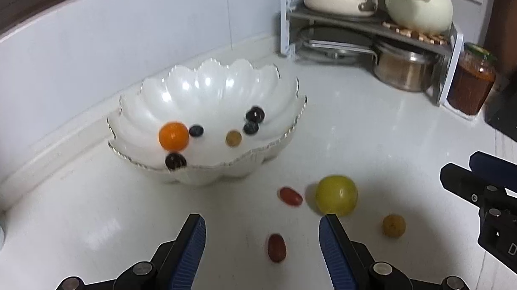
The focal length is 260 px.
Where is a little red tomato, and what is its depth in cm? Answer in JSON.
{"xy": [290, 197], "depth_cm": 29.4}
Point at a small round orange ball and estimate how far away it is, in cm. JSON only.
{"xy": [393, 225], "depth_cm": 24.4}
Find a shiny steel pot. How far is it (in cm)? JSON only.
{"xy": [404, 68], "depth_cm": 46.4}
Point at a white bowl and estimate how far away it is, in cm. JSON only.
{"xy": [223, 87], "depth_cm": 45.2}
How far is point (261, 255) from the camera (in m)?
0.25
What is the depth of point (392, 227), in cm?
24.4
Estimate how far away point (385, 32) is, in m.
0.43
